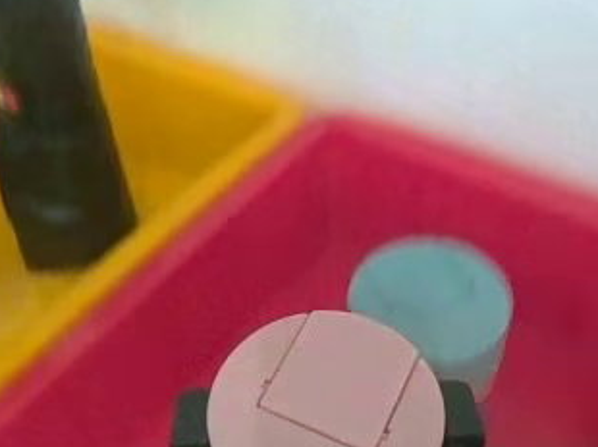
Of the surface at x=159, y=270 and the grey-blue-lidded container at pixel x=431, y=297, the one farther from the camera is the surface at x=159, y=270.
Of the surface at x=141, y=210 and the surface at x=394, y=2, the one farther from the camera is the surface at x=141, y=210.
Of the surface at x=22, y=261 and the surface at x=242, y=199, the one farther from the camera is the surface at x=22, y=261.
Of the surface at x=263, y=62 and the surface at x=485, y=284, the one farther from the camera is the surface at x=263, y=62.
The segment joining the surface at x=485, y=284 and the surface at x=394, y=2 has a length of one hundred twenty-eight millimetres.
